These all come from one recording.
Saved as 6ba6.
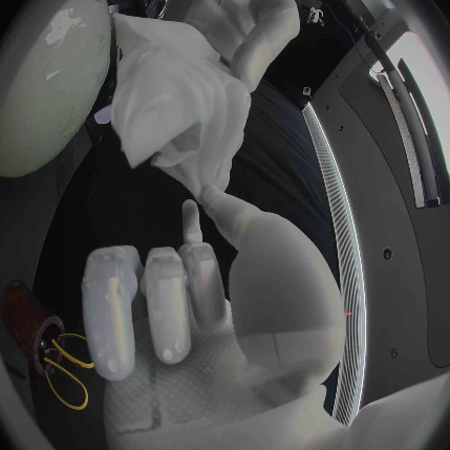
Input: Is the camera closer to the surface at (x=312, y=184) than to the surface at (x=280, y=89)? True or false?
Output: True.
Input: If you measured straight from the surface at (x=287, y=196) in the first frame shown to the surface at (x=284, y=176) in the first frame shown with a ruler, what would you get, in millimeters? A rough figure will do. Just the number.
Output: 157
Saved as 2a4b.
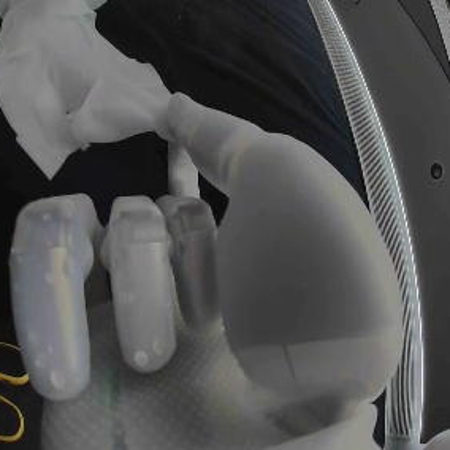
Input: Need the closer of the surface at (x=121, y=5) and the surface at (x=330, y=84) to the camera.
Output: surface at (x=121, y=5)
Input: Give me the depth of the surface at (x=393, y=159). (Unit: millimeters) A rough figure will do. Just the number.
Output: 1099
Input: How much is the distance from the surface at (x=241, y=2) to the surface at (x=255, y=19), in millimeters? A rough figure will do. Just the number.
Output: 134
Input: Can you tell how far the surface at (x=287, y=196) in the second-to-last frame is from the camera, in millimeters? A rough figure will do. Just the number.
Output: 984
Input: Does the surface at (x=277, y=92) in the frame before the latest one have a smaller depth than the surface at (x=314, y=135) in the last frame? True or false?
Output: False.
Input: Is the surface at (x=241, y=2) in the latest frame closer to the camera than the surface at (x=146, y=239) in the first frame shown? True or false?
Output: False.
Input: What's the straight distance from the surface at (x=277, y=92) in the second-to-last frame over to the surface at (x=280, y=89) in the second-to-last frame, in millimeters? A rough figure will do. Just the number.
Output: 266
